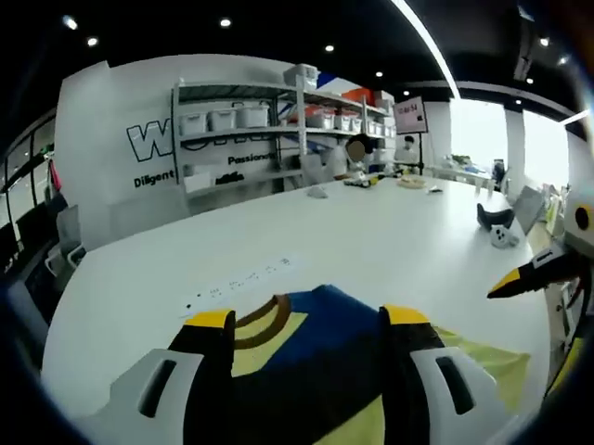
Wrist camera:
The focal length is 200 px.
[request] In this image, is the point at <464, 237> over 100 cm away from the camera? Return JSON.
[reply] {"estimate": false}
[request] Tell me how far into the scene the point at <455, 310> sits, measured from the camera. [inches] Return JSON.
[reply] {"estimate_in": 8.9}
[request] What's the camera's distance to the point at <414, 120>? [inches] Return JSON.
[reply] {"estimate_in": 58.7}
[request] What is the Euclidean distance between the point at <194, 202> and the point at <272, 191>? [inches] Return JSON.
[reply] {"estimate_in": 46.7}
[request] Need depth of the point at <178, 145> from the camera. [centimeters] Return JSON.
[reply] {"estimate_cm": 146.1}
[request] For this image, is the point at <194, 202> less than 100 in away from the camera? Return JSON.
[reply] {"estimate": true}
